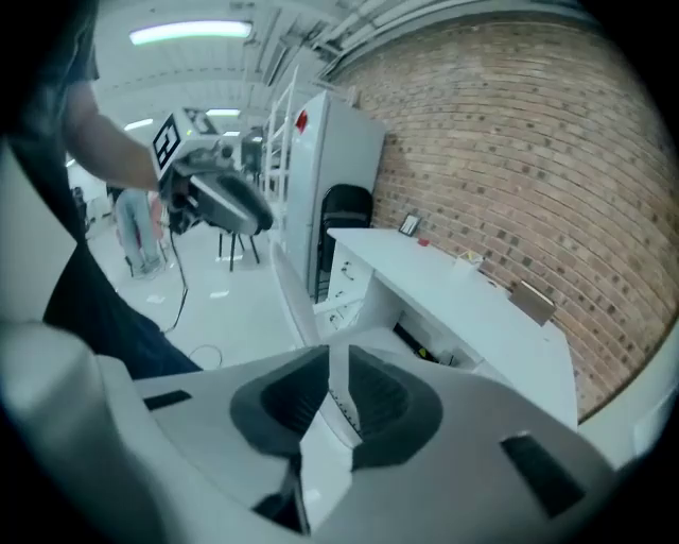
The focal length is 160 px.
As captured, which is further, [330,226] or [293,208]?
[293,208]

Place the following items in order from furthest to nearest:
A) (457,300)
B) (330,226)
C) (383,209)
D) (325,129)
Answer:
(383,209) > (330,226) > (325,129) > (457,300)

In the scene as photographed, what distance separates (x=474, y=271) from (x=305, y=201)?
1090 millimetres

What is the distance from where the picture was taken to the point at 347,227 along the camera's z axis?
1.17m

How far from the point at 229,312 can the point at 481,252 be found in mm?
1724

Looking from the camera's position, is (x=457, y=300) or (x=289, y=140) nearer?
(x=457, y=300)

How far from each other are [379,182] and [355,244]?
2.615ft

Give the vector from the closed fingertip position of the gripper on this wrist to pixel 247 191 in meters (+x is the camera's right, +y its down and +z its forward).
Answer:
(-0.123, -0.165, 0.091)

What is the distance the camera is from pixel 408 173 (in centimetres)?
95.6

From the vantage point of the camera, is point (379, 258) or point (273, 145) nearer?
point (379, 258)

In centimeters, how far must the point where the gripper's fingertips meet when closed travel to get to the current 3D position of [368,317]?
81.2

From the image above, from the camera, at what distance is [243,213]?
6.20 inches

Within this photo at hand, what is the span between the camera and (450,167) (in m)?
0.72

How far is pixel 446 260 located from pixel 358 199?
725 millimetres

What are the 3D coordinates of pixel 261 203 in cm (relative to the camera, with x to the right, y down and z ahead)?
(-10.6, -9.2, 19.9)

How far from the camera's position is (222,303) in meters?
1.16

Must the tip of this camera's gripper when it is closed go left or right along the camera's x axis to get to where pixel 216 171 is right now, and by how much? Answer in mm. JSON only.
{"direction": "left", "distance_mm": 146}

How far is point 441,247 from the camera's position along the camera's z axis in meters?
0.88

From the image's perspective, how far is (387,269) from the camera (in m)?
0.58

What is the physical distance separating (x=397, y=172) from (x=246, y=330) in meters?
1.58

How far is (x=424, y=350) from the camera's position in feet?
3.27

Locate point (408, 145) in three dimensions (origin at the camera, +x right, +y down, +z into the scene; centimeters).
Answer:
(48.7, -86.7, 89.2)

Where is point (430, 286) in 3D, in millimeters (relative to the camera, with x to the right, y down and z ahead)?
(322, 57, 517)

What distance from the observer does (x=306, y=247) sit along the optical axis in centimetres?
112.5

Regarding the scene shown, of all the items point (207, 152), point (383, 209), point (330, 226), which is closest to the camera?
point (207, 152)

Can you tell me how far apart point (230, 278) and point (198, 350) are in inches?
32.07

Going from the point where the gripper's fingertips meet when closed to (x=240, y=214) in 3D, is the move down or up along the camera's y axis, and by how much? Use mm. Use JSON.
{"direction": "up", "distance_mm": 114}
